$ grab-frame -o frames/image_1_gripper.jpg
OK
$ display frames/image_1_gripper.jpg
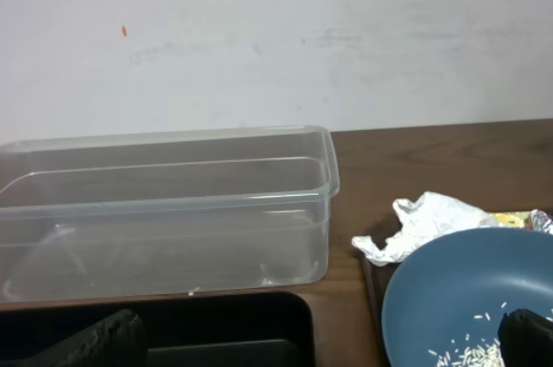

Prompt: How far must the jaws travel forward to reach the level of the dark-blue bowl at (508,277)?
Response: About 17.7 cm.

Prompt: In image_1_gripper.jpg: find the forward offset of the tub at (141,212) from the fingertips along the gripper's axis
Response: About 17.1 cm.

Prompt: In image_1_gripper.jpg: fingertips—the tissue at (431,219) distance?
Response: About 29.0 cm.

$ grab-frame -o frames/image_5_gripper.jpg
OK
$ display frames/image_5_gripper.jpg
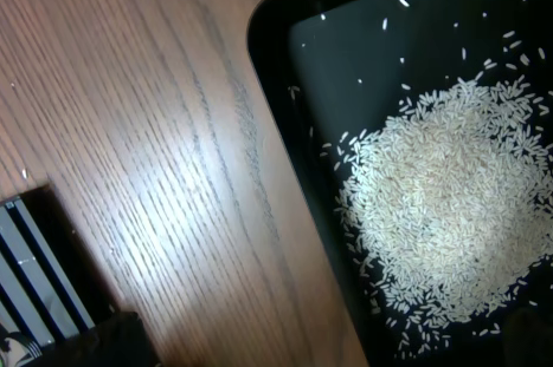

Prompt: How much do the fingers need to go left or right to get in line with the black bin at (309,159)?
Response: Left: 0.8 cm.

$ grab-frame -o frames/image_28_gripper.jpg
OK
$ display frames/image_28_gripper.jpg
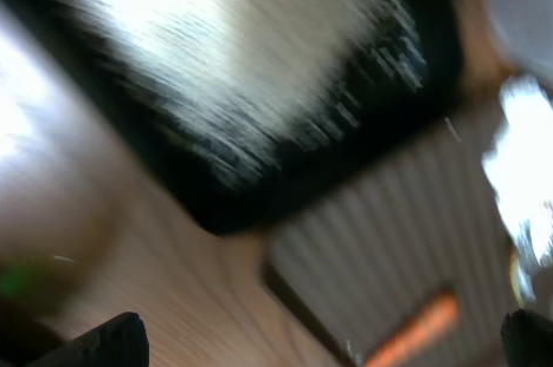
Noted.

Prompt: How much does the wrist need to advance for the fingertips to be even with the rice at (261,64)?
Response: About 16.5 cm.

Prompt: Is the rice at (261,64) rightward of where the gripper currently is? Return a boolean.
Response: False

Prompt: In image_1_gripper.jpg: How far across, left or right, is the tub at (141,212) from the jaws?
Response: Left: 12.9 cm.

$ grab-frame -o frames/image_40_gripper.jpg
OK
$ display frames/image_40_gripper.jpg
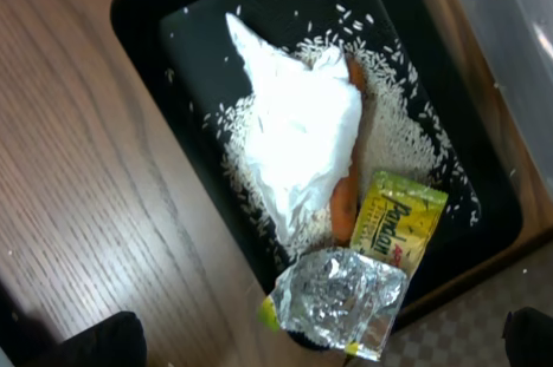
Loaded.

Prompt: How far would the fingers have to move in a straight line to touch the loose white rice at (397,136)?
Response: About 22.2 cm.

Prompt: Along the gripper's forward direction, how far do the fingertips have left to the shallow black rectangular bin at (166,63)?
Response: About 21.4 cm.

